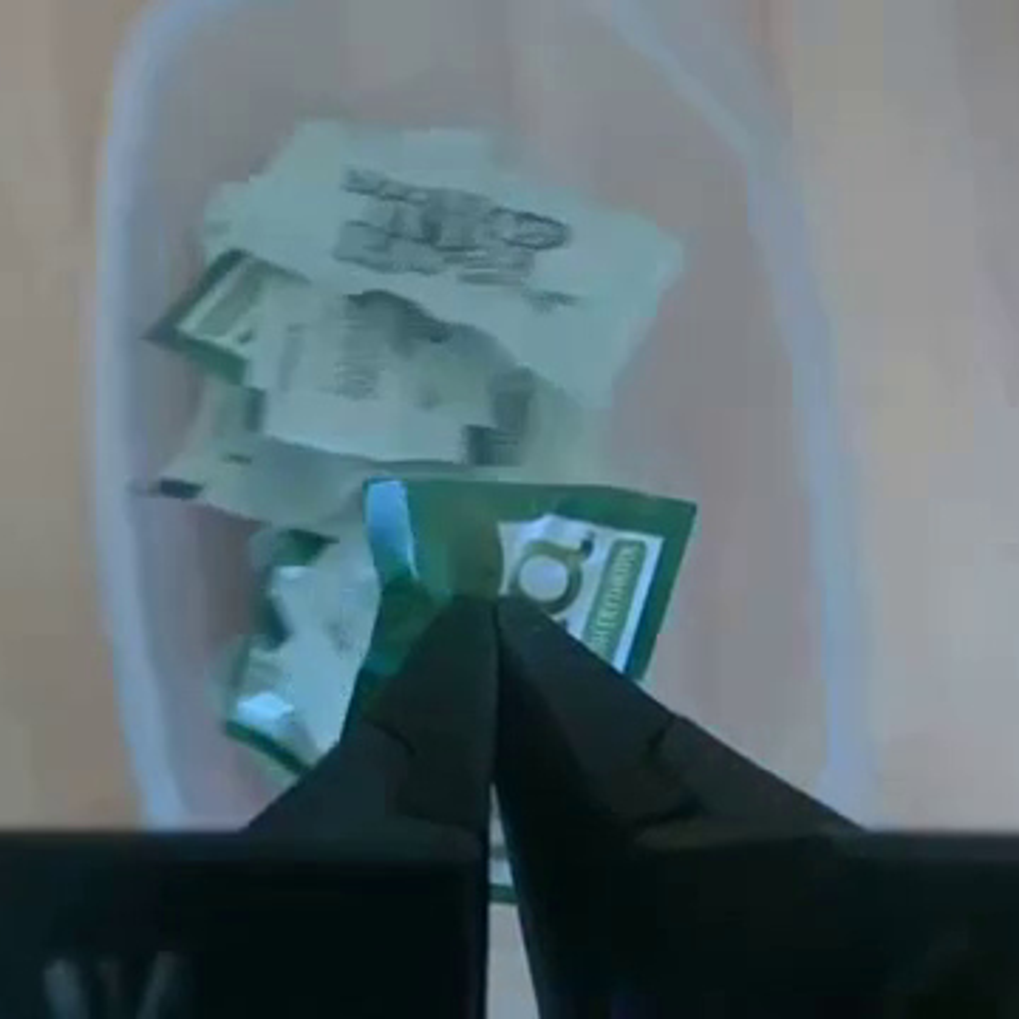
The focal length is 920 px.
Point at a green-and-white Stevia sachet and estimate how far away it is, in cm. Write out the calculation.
Pixel: (375, 213)
Edges: (273, 161), (646, 325)
Size in pixels = sqrt((646 - 273)^2 + (325 - 161)^2) = 407 px
Real size: about 6.1 cm
Distance = focal length * real size / size in pixels = 920 * 6.1 / 407 = 13.8 cm
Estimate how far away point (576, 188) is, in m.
0.17
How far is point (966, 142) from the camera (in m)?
0.20
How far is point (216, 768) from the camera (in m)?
0.15
